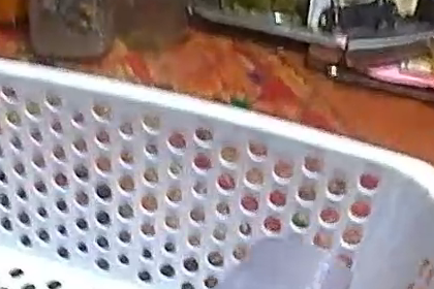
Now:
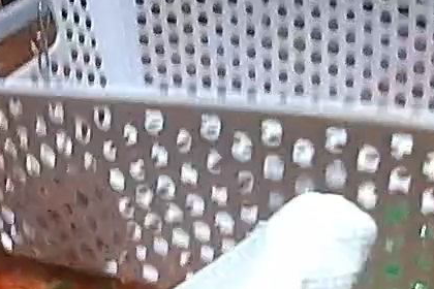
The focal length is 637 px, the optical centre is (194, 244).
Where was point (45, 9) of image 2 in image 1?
out of view
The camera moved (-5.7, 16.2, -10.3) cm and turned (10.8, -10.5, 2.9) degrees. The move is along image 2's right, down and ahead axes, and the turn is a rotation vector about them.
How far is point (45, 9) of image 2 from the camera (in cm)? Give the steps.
Same point in image 1: out of view, so can't triangulate
Depth ≈ 37.8 cm
